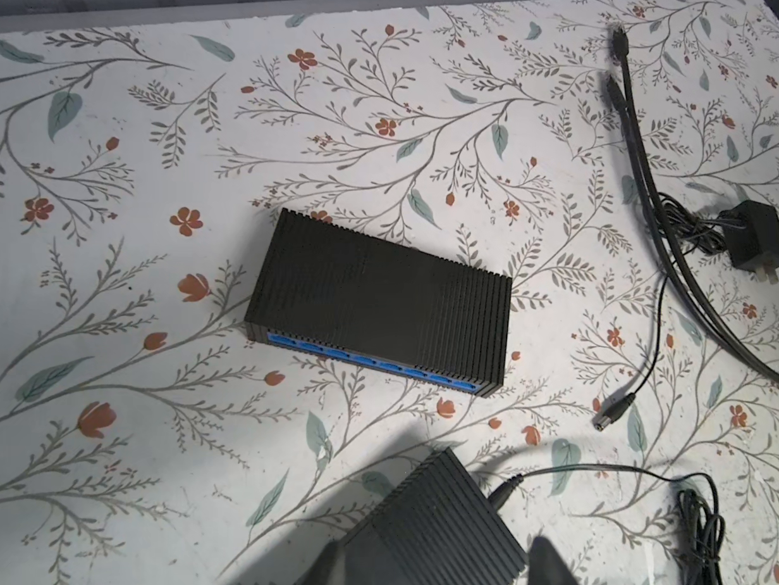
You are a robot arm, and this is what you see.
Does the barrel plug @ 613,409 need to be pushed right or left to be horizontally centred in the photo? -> Left.
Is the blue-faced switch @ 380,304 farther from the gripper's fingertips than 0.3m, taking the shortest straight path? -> Nope.
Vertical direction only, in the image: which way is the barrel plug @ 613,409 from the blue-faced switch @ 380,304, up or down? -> Down.
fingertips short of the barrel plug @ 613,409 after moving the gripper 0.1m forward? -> Yep.
